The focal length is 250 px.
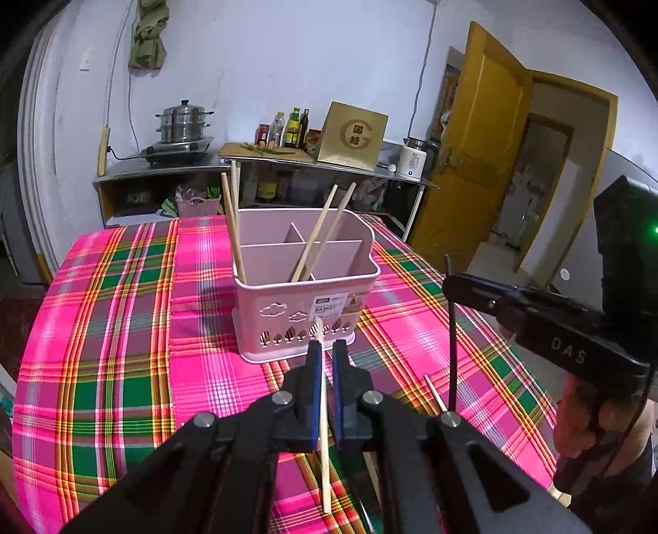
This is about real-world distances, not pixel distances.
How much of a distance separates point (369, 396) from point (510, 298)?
0.098m

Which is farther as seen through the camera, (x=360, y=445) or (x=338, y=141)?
(x=338, y=141)

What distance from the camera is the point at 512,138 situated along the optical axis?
50.52 inches

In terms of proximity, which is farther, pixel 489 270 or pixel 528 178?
pixel 528 178

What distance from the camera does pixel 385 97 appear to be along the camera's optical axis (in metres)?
1.308

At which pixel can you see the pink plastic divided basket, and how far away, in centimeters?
(304, 304), 24.2 centimeters

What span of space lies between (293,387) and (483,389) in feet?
1.068

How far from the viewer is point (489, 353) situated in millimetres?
338

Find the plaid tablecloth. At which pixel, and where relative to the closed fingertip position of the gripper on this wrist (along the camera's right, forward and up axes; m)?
(123, 329), offset (-0.261, 0.117, -0.026)

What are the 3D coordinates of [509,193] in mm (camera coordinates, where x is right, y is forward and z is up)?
(2609, 2724, 1264)

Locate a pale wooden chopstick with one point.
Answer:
(324,452)

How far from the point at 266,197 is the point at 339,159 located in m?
0.526

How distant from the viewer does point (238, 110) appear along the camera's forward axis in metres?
1.163

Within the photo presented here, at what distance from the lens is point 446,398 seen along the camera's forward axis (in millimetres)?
266

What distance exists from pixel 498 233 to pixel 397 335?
3.779 meters

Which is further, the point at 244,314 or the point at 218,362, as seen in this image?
the point at 218,362

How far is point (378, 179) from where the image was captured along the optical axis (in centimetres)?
144.2

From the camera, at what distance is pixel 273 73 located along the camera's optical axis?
107.2 centimetres

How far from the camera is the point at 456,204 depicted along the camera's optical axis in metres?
1.539

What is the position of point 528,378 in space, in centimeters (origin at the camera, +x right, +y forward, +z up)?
(34.3, 30.0, -16.3)
